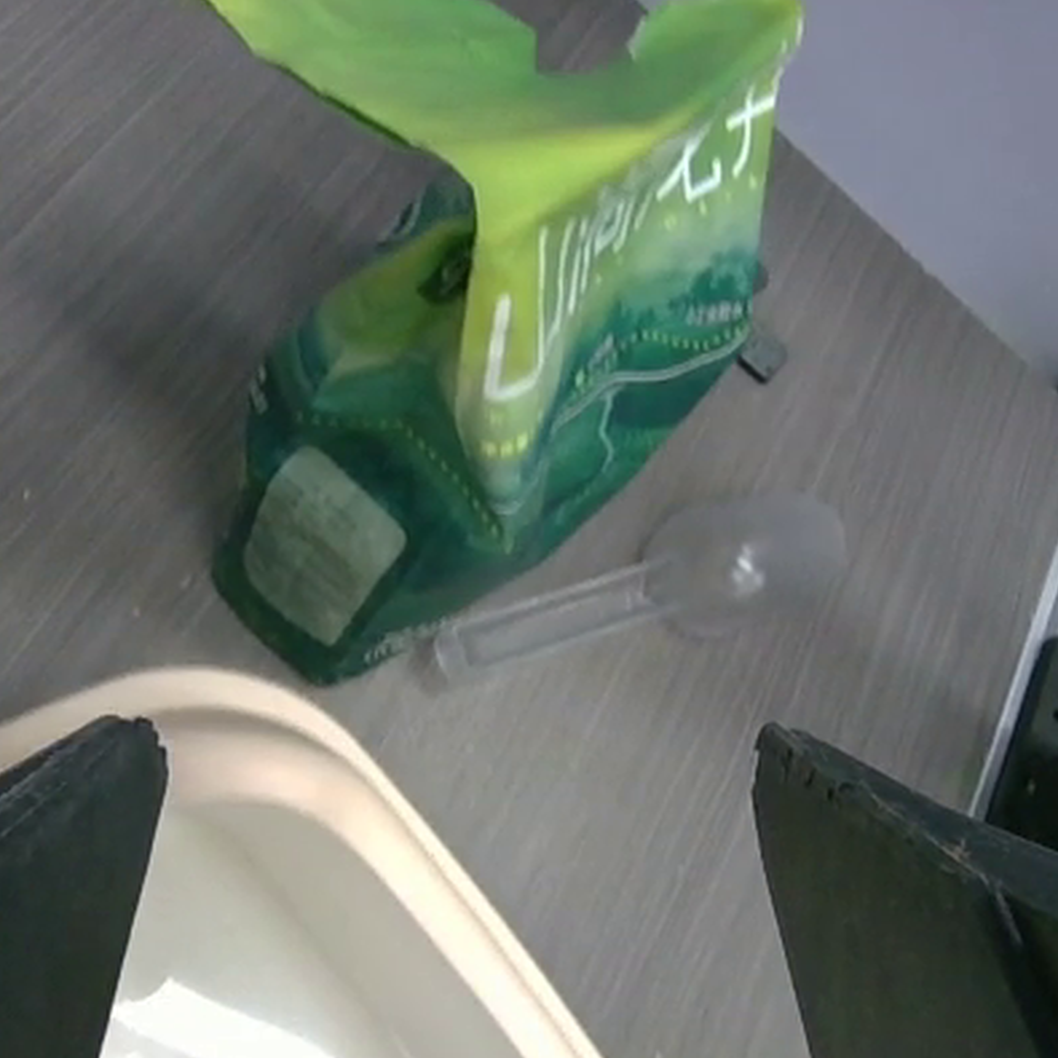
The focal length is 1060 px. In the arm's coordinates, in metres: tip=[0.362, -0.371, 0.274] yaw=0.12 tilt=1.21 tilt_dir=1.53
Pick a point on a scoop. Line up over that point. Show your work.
Scoop: pixel (721, 563)
Where the gripper would land: (286, 822)
Gap right in the picture ≈ 0.229 m
Gap up in the picture ≈ 0.141 m
Picture right, in the arm's axes = (cos(yaw), sin(yaw)) = (cos(0.12), sin(0.12)) = (0.993, 0.120)
Picture up, in the arm's axes = (-sin(yaw), cos(yaw)) = (-0.120, 0.993)
Move = gap right × picture right + gap up × picture up = 0.229 × (0.993, 0.120) + 0.141 × (-0.120, 0.993) = (0.210, 0.167) m
Goal = tip + move = (0.362, -0.371) + (0.210, 0.167) = (0.572, -0.204) m
Length of the move = √(0.210² + 0.167²) = 0.268 m
Lined up already (within 0.02 m)? 0.268 ≥ 0.02, so no
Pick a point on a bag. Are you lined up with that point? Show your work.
Bag: pixel (483, 384)
Where the gripper would land: (286, 822)
Gap right in the picture ≈ 0.033 m
Gap up in the picture ≈ 0.099 m
Picture right, in the arm's axes = (cos(yaw), sin(yaw)) = (cos(0.12), sin(0.12)) = (0.993, 0.120)
Picture up, in the arm's axes = (-sin(yaw), cos(yaw)) = (-0.120, 0.993)
Move = gap right × picture right + gap up × picture up = 0.033 × (0.993, 0.120) + 0.099 × (-0.120, 0.993) = (0.021, 0.102) m
Goal = tip + move = (0.362, -0.371) + (0.021, 0.102) = (0.383, -0.269) m
Length of the move = √(0.021² + 0.102²) = 0.104 m
Lined up (within 0.02 m)? 0.104 ≥ 0.02, so no
